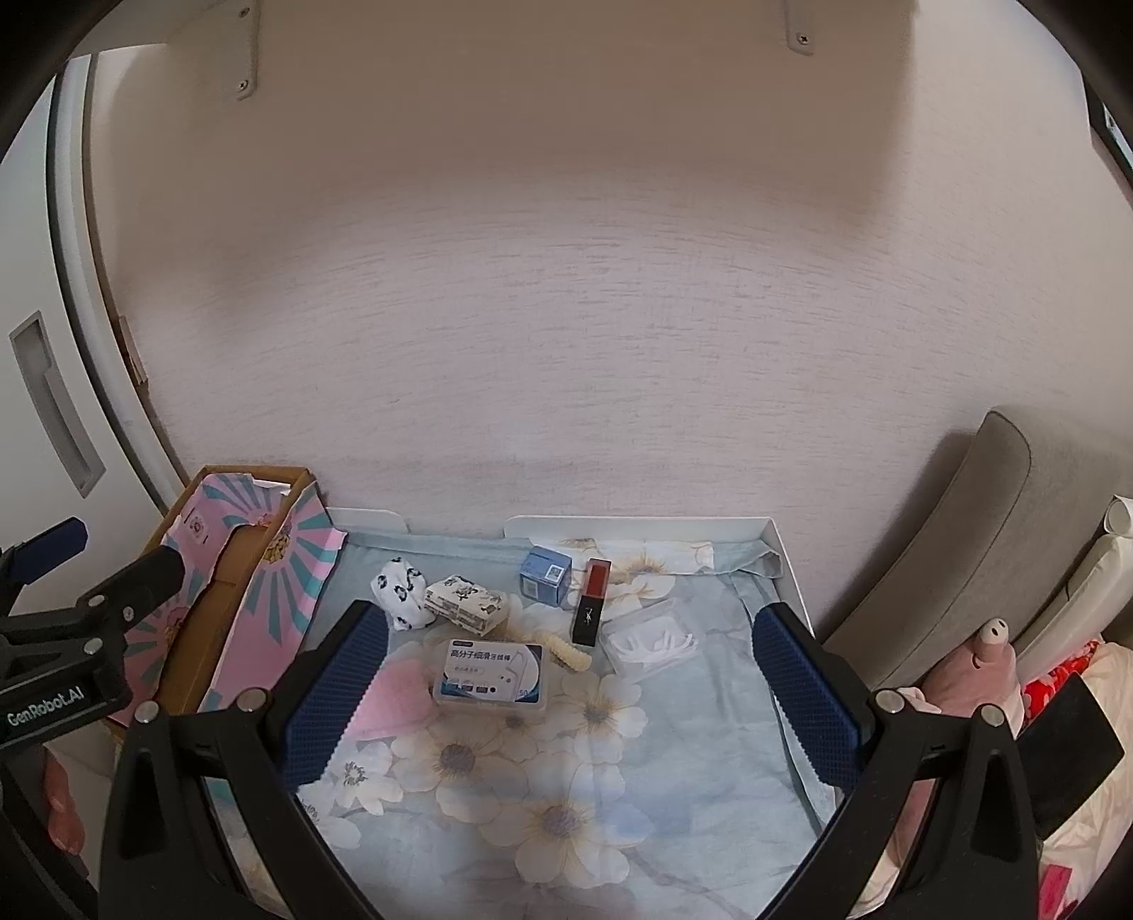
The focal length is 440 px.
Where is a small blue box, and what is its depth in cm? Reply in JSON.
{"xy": [545, 574], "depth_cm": 36.0}
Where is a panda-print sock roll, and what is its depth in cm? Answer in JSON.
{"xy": [401, 583], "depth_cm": 35.5}
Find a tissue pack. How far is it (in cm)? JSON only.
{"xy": [467, 602], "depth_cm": 35.0}
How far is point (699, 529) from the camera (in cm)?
40.0
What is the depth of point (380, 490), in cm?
42.1
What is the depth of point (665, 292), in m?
0.292
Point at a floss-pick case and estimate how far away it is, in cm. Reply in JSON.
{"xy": [491, 671], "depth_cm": 30.2}
